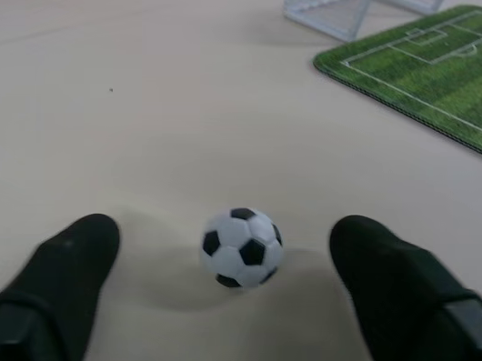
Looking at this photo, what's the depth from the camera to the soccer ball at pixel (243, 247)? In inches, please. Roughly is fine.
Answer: It's 4 in away.
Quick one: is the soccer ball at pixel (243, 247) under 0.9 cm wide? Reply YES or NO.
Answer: NO
